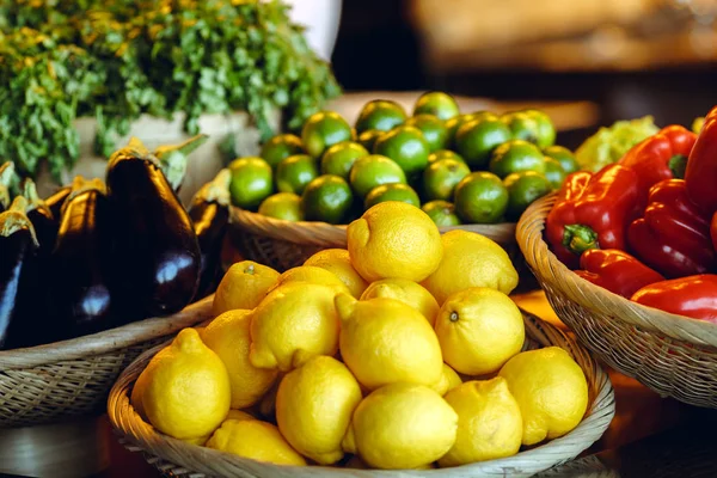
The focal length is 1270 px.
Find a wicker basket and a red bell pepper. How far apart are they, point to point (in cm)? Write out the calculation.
Wicker basket: pixel (324, 236), depth ≈ 120.0 cm
Red bell pepper: pixel (592, 213), depth ≈ 113.3 cm
Difference in the image plane ≈ 24.2 cm
Depth difference = 120.0 - 113.3 = 6.7 cm
Straight-line distance = sqrt(difference in the image plane^2 + depth difference^2) = sqrt(24.2^2 + 6.7^2) = 25.1 cm
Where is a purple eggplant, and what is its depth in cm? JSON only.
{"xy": [149, 236], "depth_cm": 109.9}
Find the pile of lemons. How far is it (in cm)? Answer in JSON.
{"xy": [368, 356], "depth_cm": 89.0}
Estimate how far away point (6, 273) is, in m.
1.060
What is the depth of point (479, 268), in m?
1.018
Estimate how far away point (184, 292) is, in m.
1.087
